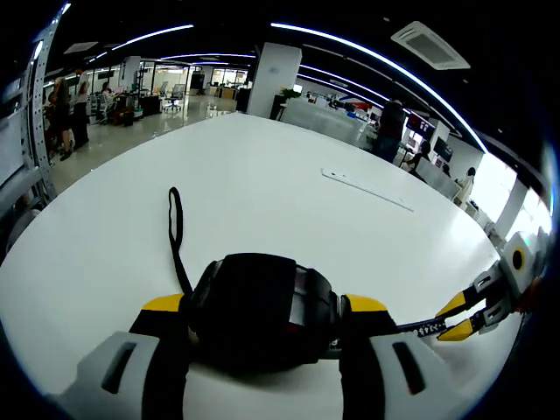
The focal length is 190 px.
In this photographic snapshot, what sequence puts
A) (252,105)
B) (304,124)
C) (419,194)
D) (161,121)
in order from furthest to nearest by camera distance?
(252,105), (161,121), (304,124), (419,194)

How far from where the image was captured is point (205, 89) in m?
4.99

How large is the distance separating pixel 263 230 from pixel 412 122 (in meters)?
3.96

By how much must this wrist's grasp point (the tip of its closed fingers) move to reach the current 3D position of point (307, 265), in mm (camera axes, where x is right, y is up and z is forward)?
(33, 3, 77)

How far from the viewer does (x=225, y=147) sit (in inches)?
16.30

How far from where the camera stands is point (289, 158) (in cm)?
44.0

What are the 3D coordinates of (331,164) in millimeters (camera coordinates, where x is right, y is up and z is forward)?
(162, 139, 491)

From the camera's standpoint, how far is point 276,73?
4035mm

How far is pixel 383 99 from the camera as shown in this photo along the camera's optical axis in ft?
14.51

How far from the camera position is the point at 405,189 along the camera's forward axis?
0.56 metres

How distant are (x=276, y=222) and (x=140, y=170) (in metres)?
0.26

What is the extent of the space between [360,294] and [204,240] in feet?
0.59

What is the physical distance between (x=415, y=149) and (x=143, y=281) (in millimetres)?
4228

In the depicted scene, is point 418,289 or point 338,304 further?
point 418,289

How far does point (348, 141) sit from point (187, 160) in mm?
908

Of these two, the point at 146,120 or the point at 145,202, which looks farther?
the point at 146,120

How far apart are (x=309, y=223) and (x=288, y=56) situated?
562.8 centimetres

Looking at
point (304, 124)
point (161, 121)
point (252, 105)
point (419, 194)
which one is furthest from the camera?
point (252, 105)

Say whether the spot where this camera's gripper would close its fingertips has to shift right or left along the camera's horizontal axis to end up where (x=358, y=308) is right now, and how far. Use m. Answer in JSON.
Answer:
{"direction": "right", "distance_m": 0.044}

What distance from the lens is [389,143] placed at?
2291 mm

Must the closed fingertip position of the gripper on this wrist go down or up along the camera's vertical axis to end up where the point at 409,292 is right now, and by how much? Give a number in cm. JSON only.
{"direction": "down", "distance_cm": 4.7}

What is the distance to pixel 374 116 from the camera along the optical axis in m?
4.47

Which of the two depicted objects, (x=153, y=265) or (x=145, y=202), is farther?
(x=145, y=202)

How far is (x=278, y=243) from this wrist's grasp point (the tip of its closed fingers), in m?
0.10

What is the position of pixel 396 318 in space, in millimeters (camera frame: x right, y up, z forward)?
(139, -118, 150)

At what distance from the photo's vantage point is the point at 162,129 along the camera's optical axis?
2567mm

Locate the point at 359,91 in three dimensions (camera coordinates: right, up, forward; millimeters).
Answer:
(2830, 4061, 4645)
